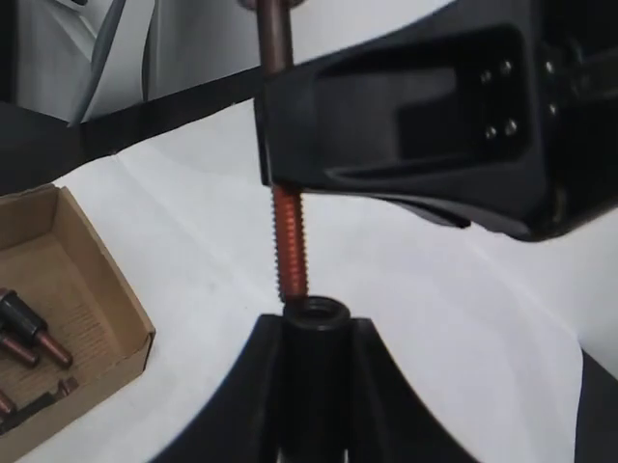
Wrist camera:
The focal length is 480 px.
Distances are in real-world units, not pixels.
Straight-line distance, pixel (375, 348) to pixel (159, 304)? 329 millimetres
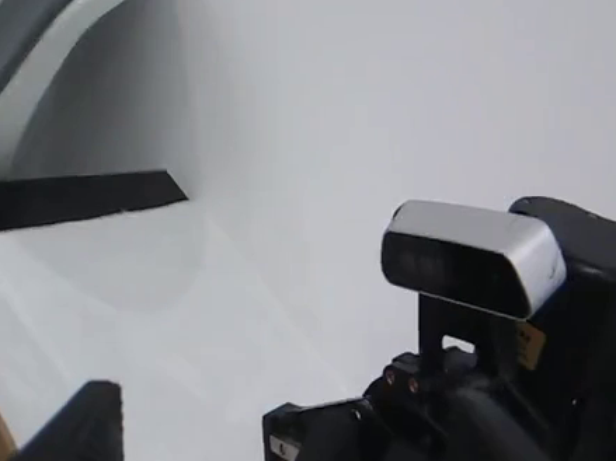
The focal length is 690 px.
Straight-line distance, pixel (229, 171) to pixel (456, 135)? 233 millimetres
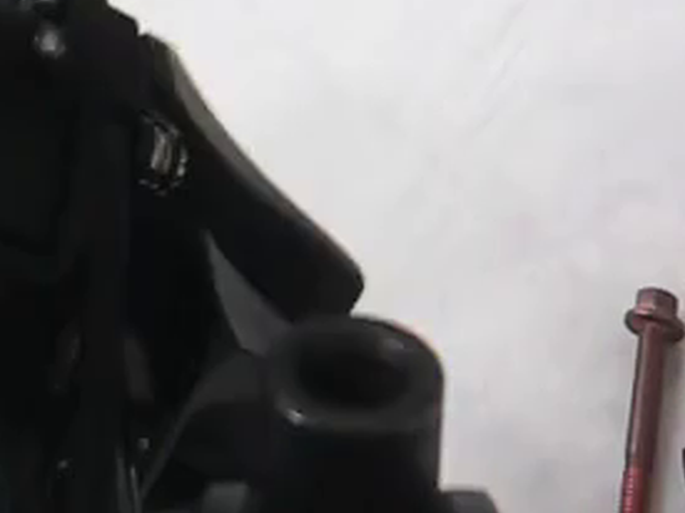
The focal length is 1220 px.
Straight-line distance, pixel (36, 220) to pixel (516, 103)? 281 millimetres
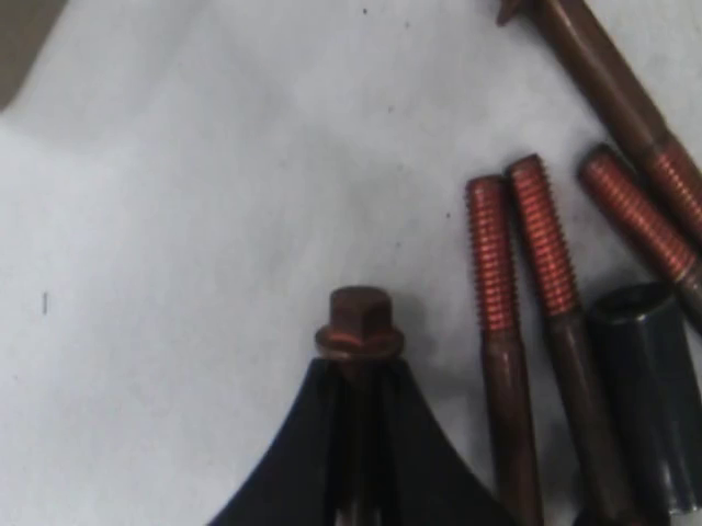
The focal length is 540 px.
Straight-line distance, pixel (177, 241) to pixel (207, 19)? 54 millimetres
